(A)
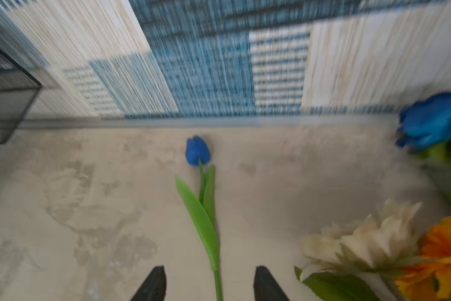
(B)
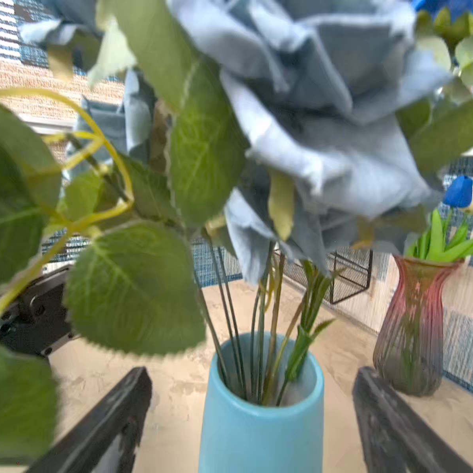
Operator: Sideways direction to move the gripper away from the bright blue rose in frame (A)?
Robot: left
